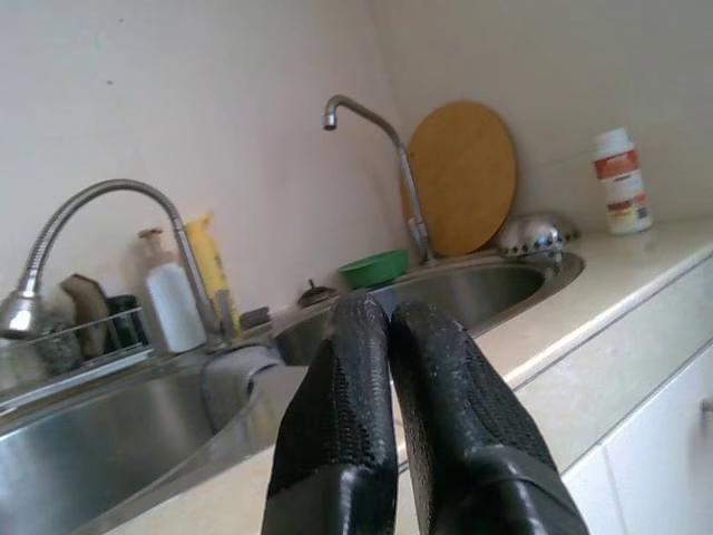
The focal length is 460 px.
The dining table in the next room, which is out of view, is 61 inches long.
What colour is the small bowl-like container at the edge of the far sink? Green
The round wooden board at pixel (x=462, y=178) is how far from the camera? roughly 85.5 cm
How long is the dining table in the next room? The dining table in the next room is 61 inches long.
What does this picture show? It shows a kitchen counter with two metal sinks and various kitchen items, seen from behind a black two-fingered gripper.
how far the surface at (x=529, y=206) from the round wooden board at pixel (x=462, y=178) roughly 13.6 cm
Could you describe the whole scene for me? This is a kitchen counter with two stainless steel sinks, each with a curved metal faucet, set against a plain pale wall. Bottles and other kitchen items stand around the sinks, and a round wooden board leans against the wall near the corner. Two black gripper fingers reach in from the bottom of the view.
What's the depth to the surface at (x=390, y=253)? roughly 93.1 cm
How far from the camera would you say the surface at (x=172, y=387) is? roughly 60.1 cm
